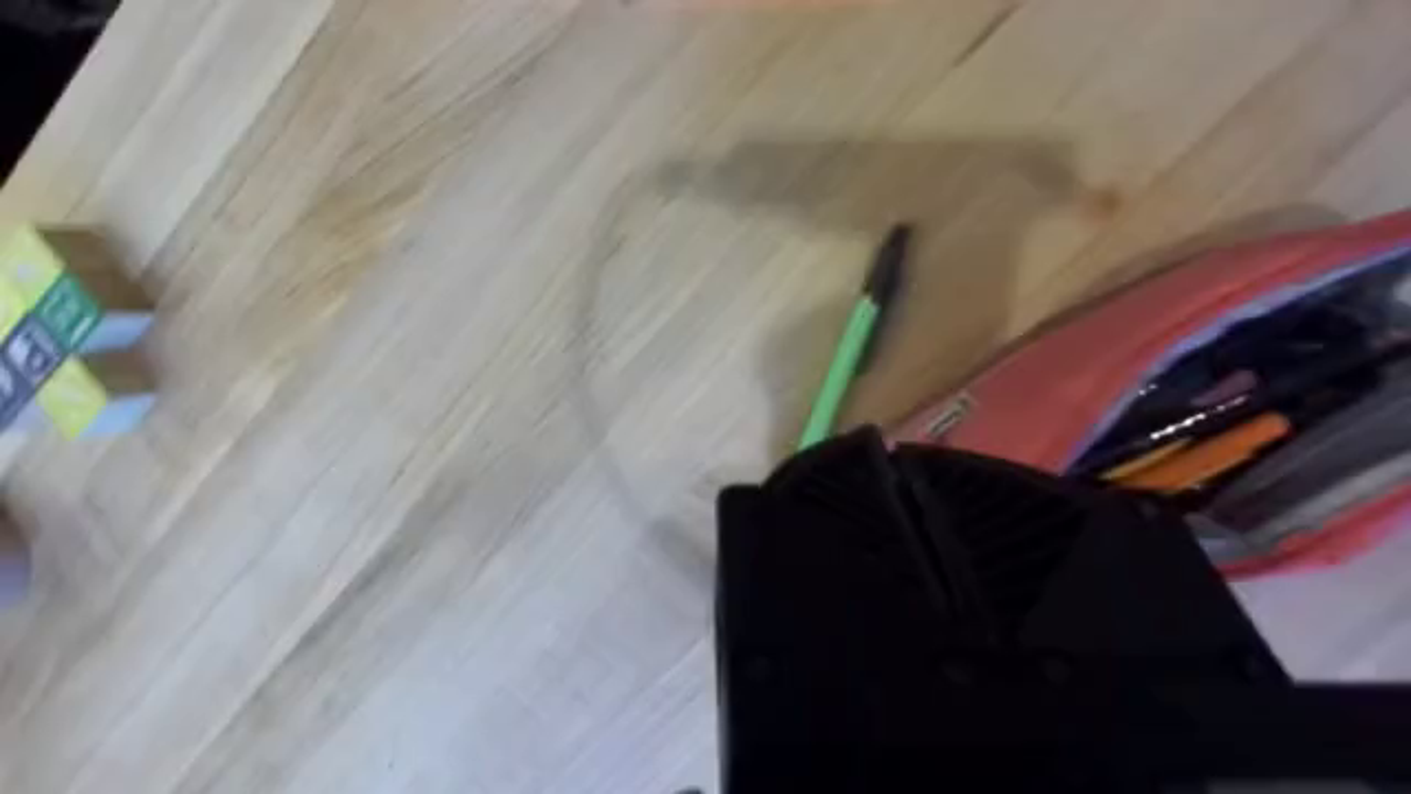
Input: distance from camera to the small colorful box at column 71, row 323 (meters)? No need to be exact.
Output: The depth is 0.38 meters.
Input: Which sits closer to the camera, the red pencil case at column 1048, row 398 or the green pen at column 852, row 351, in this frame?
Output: Pretty sure it's the red pencil case.
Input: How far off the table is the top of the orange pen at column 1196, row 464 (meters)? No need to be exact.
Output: It reaches 0.04 meters.
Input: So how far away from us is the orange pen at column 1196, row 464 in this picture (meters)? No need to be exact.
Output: Roughly 0.30 meters from the viewpoint.
